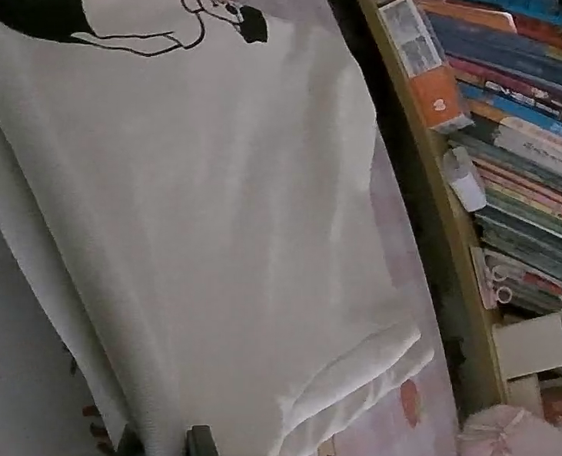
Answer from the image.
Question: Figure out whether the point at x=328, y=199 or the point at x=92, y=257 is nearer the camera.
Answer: The point at x=92, y=257.

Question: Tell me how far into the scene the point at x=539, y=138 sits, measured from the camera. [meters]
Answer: 0.563 m.

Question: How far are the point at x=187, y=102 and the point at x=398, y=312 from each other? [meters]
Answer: 0.166 m.

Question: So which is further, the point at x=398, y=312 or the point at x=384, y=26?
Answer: The point at x=384, y=26.

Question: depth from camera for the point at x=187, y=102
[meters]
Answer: 0.258 m.

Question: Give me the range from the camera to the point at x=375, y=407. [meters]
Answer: 0.363 m.

